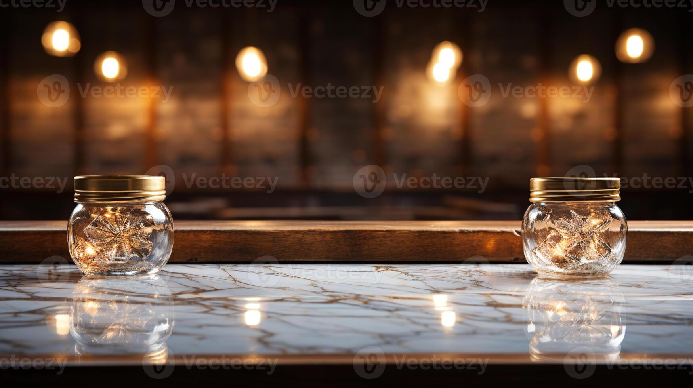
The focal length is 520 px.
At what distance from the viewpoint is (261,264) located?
3.99 ft

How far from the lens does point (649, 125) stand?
5.38 meters

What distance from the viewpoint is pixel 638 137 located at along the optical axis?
5.37m

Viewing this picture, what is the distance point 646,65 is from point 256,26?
160 inches

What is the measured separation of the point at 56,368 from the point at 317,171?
4.88m

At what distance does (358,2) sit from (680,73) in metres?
3.42

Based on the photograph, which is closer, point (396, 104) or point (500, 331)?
point (500, 331)

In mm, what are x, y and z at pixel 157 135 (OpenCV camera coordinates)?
(-1936, -596, 5289)

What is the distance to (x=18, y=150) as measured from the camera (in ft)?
17.3

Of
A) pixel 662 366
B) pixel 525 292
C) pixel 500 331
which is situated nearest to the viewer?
pixel 662 366

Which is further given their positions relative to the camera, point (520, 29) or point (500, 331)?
point (520, 29)

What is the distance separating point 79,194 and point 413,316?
0.68 meters

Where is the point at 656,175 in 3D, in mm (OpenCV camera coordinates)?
(3240, -189, 5387)

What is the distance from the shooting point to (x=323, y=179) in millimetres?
5363

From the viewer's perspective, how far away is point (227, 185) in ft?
17.5

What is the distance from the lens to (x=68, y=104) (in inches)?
207

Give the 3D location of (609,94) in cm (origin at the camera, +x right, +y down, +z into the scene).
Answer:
(274, -103, 537)

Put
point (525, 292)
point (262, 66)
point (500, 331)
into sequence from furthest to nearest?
point (262, 66), point (525, 292), point (500, 331)

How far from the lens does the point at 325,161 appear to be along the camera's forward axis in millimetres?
5375

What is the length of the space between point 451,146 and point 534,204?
4.41 m

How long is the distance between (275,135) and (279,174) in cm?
40

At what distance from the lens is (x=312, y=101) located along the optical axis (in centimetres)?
535

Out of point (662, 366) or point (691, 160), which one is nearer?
point (662, 366)
